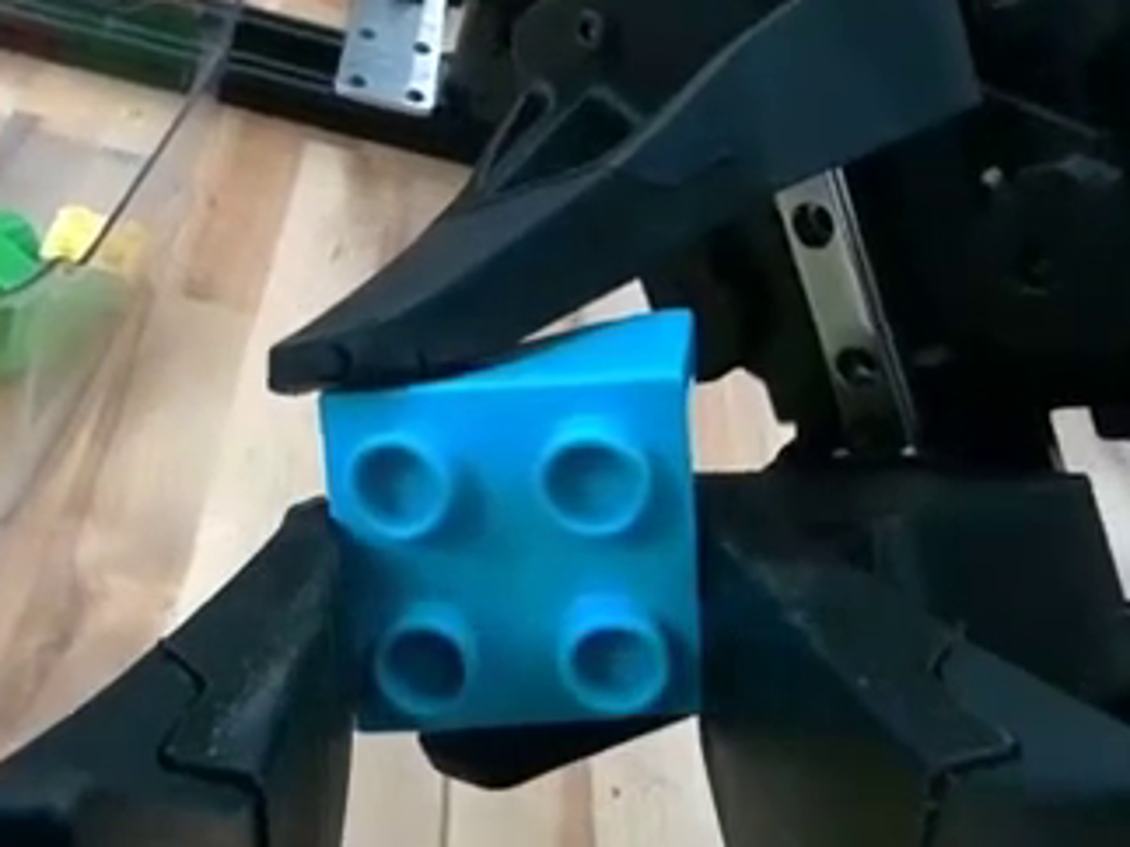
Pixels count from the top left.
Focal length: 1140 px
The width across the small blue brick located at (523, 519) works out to 0.03m.
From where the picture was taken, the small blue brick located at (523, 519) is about 0.09m away.
